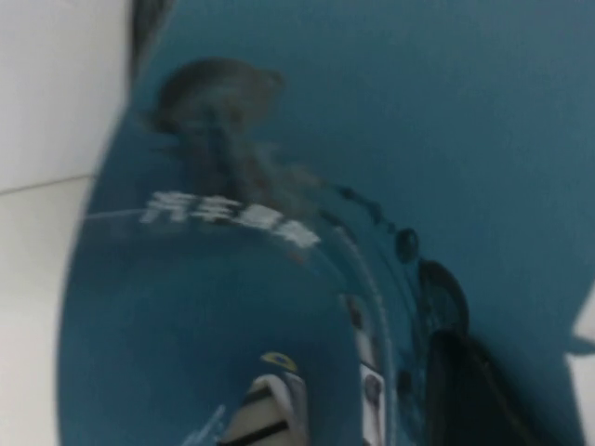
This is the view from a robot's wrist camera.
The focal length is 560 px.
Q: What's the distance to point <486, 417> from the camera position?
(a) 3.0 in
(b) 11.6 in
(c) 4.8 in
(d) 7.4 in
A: a
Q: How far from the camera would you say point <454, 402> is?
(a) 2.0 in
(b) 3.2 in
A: b
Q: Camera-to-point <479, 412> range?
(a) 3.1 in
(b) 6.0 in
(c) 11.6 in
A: a
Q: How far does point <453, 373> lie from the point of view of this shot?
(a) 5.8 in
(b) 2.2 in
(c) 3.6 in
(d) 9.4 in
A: c
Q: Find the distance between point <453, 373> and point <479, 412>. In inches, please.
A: 0.5 in
